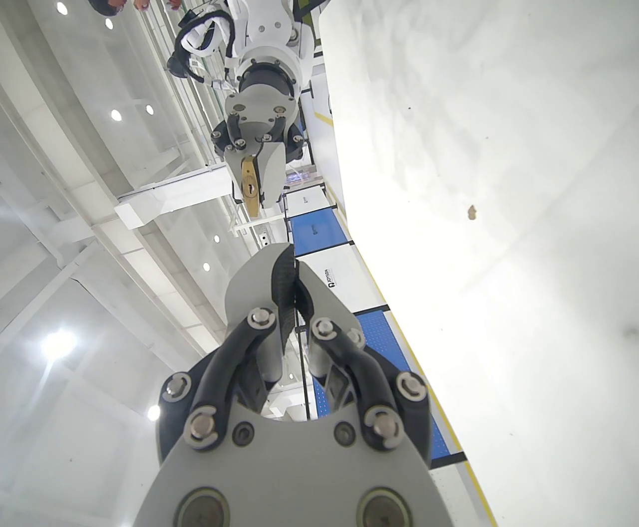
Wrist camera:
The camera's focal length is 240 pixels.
The camera is separated from the point at [80, 451] by 2522 millimeters.
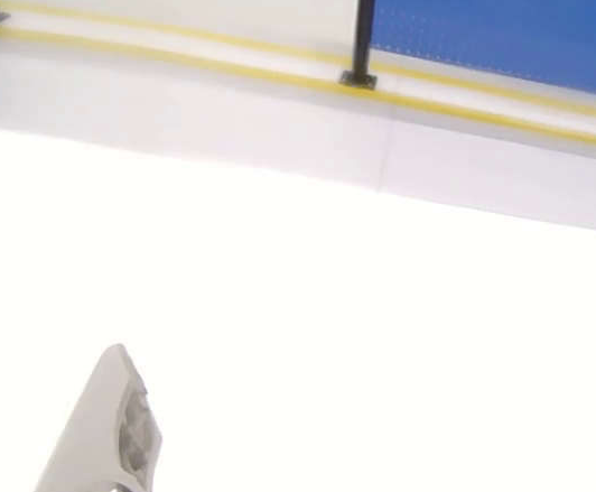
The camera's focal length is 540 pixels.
The camera is separated from the point at [65, 396] by 271 millimeters.
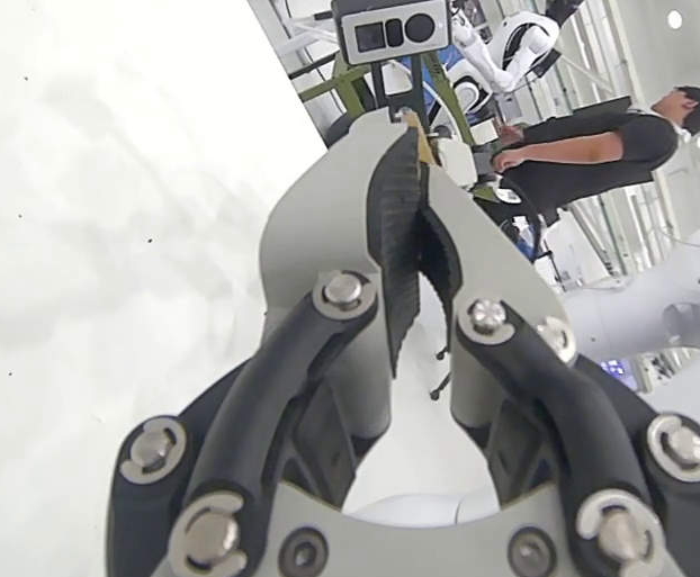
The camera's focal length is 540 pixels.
The camera is separated from the point at [71, 69] by 341 millimeters.
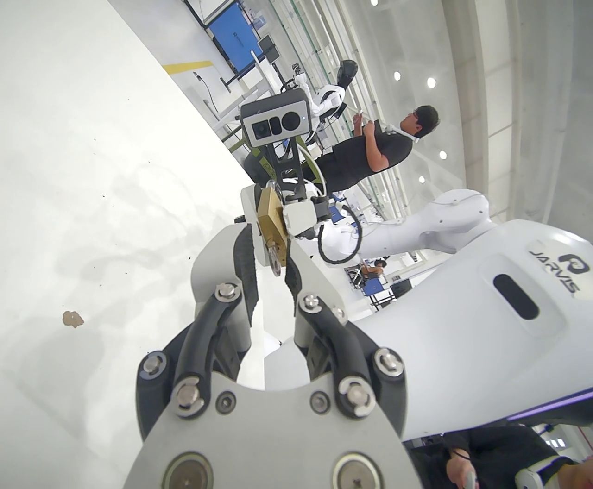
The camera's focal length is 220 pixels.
The camera is separated from the point at [342, 129] by 5003 millimeters.
